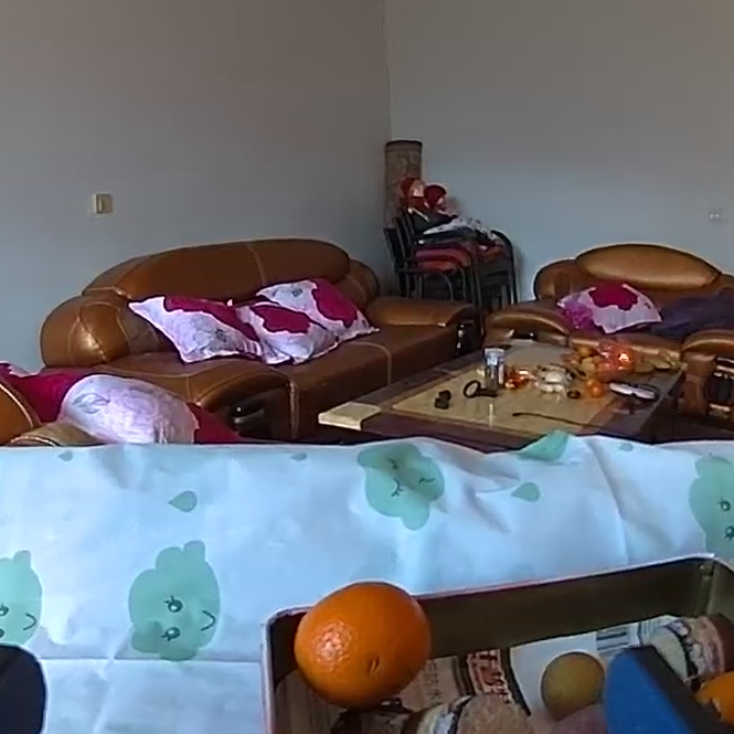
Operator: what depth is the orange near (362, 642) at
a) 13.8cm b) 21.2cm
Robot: b)
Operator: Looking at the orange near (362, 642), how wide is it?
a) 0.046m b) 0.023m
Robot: a)
